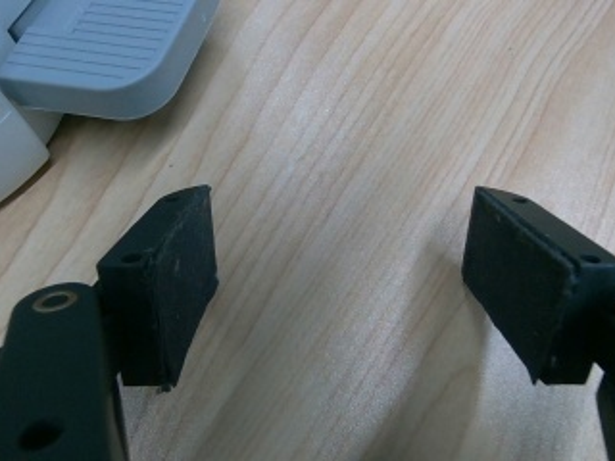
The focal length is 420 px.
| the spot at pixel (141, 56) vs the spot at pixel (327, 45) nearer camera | The spot at pixel (141, 56). |
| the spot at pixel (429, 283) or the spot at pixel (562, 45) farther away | The spot at pixel (562, 45). |
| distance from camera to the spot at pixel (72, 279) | 10.5 centimetres. |
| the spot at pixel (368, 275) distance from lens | 10.6 centimetres. |
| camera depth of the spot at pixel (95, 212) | 11.3 centimetres. |
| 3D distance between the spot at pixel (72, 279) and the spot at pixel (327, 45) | 10.6 centimetres. |
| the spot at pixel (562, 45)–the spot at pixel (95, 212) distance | 16.0 centimetres. |
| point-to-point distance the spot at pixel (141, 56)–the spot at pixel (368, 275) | 7.5 centimetres. |
